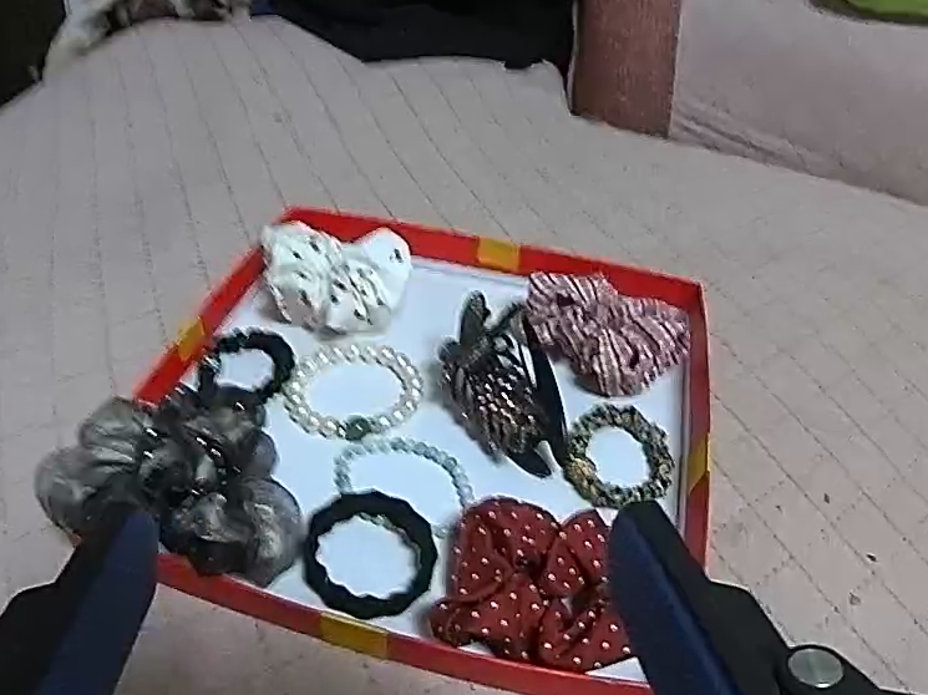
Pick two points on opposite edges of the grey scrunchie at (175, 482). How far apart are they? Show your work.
Actual span ≈ 9.6 cm
Opposite edges: (74, 443), (299, 512)
Span in the image = sqrt((299 - 74)^2 + (512 - 443)^2) = 235 px
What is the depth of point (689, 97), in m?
0.655
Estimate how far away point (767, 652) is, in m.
0.076
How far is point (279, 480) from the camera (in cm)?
34.5
